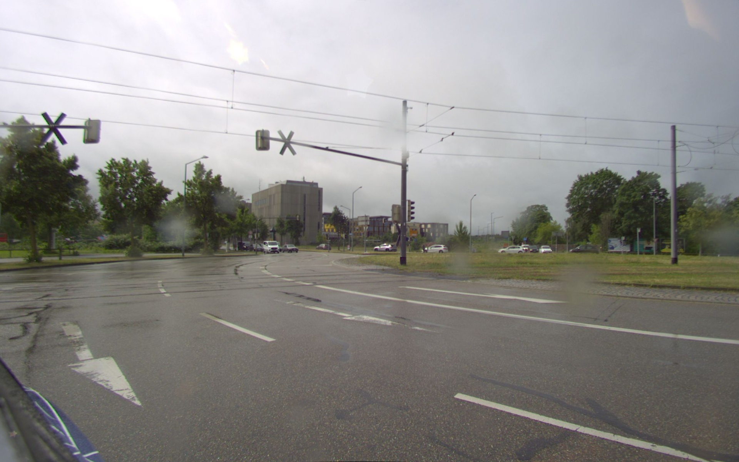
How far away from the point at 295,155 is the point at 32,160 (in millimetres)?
18770

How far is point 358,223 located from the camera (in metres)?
50.8

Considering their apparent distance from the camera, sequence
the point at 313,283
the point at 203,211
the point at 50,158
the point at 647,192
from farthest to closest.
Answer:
the point at 647,192
the point at 203,211
the point at 50,158
the point at 313,283

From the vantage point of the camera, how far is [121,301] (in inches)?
379

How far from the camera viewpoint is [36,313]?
8082 millimetres

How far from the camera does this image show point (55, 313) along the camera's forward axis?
318 inches

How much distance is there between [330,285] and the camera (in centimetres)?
1273

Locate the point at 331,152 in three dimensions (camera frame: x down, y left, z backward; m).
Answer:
(-3.74, 1.58, -19.15)

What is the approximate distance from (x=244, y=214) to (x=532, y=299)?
67072mm

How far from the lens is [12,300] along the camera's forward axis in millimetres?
9786

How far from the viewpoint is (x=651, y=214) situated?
72.2 meters

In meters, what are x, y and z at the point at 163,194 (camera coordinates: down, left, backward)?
(-3.14, 18.29, -35.09)

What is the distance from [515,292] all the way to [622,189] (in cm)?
7781

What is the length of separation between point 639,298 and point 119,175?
40.7 m

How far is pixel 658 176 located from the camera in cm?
7180

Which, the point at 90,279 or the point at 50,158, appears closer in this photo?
the point at 90,279

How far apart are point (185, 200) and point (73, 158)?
719 inches

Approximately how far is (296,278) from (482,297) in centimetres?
807

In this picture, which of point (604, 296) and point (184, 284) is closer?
point (604, 296)

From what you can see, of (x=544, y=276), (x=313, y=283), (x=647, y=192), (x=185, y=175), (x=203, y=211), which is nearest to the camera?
(x=313, y=283)

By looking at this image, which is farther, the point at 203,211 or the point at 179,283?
the point at 203,211

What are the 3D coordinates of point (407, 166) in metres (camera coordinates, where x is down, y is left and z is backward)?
(-3.31, -2.35, -20.65)

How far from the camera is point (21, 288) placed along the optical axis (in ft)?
40.3
